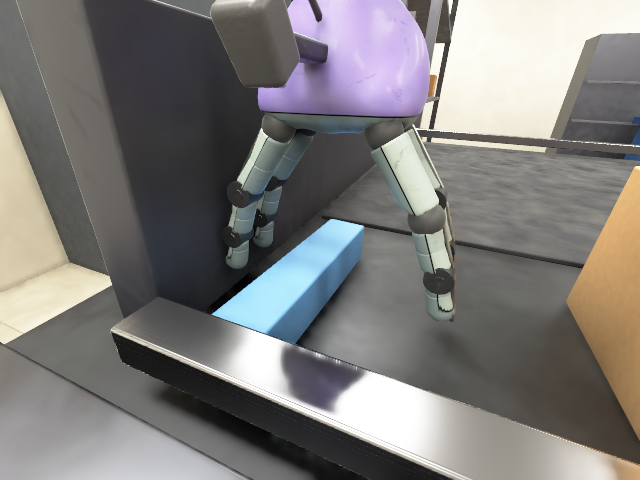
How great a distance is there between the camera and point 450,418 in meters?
0.104

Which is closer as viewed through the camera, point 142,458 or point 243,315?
point 142,458

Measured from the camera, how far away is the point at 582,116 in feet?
9.886

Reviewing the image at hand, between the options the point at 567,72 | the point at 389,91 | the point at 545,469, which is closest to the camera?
the point at 545,469

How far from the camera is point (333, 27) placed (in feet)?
0.419

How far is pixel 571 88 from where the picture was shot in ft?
10.387

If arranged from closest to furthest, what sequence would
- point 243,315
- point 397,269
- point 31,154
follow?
point 243,315 → point 397,269 → point 31,154

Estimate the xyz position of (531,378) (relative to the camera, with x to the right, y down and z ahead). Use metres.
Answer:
(0.123, 0.081, 0.173)

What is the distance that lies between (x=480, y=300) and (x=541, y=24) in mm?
6273

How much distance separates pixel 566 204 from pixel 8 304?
7.170 ft

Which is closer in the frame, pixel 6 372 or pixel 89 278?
pixel 6 372

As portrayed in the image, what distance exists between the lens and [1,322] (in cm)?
135.2

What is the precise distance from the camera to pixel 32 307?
4.751 feet

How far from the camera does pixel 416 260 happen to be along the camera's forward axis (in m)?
0.291

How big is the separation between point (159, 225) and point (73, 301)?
1.793 metres

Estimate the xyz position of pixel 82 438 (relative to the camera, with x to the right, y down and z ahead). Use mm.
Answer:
(-90, 75, 112)

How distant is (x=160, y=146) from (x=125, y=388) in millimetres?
129

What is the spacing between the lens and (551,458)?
93mm

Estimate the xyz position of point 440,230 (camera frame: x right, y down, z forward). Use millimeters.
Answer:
(62, -5, 154)

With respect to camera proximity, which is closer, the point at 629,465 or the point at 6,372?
the point at 629,465

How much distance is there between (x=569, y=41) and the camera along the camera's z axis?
4.451 m

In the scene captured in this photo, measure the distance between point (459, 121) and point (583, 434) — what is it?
619.9 cm

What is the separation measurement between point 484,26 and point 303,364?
6.346 m
